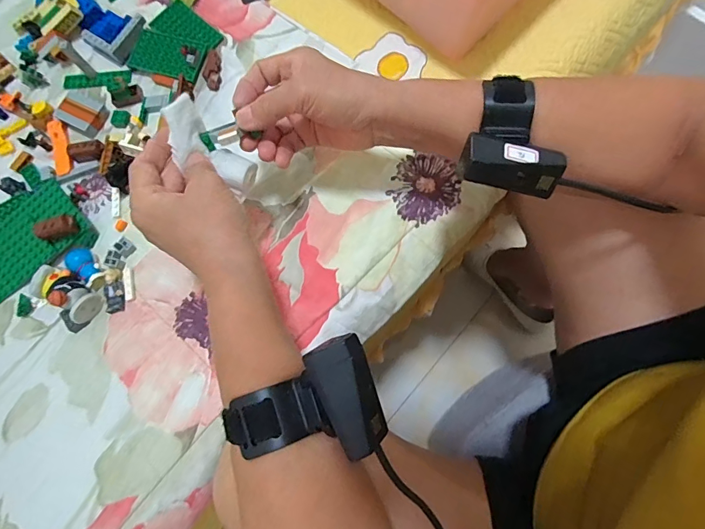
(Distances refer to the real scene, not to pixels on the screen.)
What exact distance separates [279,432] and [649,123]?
1.043 feet

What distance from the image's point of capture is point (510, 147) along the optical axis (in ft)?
0.954

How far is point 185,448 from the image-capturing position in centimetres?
36.5

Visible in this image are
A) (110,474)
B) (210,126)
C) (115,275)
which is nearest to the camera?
(110,474)

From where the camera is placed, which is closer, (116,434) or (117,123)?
(116,434)

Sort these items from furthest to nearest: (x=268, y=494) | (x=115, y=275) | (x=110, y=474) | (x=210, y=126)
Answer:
(x=210, y=126), (x=115, y=275), (x=110, y=474), (x=268, y=494)

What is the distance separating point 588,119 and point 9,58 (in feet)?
2.017

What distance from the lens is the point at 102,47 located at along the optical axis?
47.5 centimetres

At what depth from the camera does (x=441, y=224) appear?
41.7cm

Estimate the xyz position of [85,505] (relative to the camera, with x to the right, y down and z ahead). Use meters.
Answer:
(-0.226, 0.204, 0.357)

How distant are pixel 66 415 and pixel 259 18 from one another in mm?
454

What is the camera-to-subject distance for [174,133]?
324mm

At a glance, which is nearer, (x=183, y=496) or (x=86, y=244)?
(x=183, y=496)

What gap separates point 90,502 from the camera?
35.7 cm

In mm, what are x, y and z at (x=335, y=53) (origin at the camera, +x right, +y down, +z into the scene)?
(-19, -231, 462)

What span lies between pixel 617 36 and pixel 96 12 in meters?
0.599

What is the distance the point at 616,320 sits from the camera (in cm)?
41.3

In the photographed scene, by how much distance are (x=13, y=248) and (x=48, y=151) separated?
0.385 feet

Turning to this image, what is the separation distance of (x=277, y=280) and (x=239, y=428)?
0.169m

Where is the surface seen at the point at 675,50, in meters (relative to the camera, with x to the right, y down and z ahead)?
(0.598, -0.397, 0.784)

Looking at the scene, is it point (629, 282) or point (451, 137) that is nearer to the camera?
point (451, 137)

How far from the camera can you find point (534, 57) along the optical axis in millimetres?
455

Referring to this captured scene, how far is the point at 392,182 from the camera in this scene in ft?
1.375
